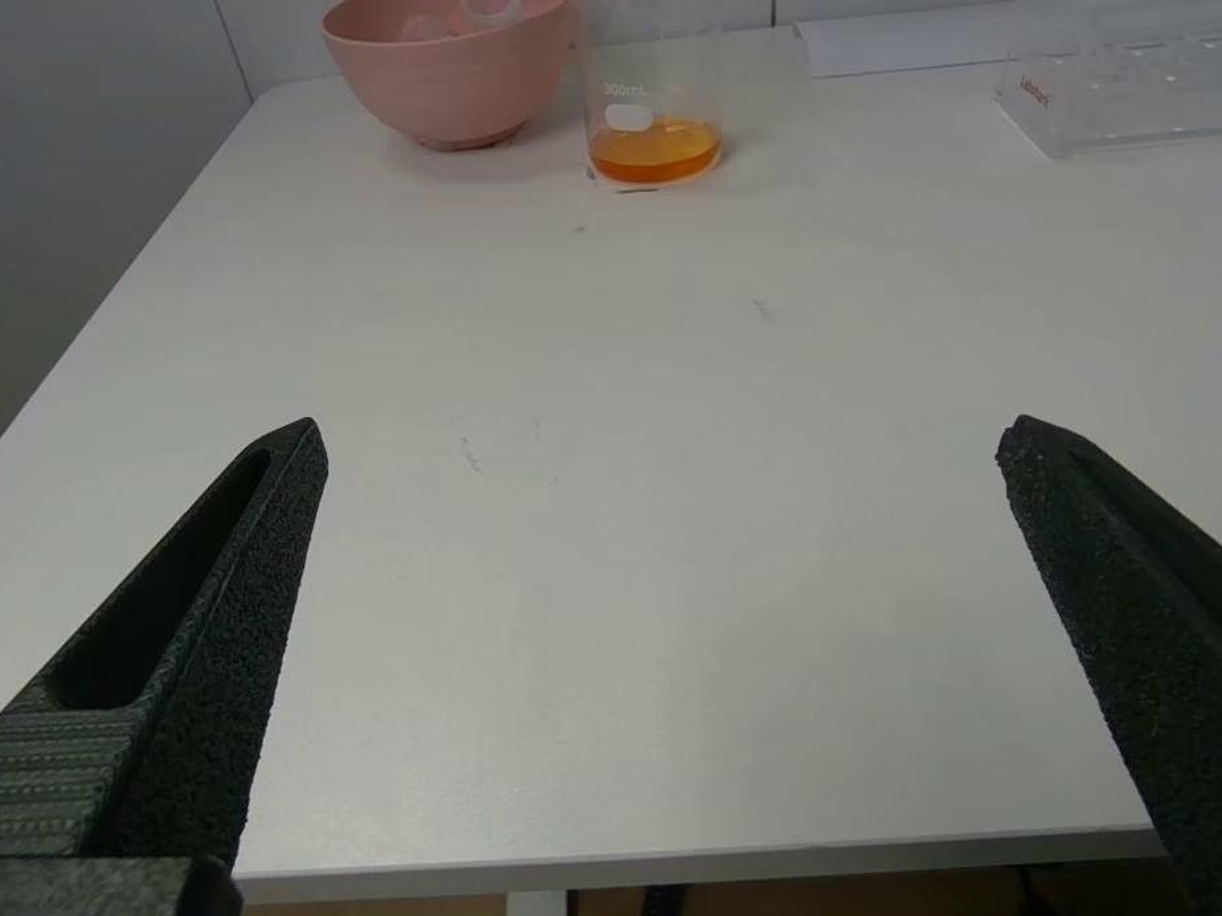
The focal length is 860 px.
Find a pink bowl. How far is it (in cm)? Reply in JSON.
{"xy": [458, 88], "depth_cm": 46.6}
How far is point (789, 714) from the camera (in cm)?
23.0
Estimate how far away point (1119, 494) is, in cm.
9.9
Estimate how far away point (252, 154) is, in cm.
53.3
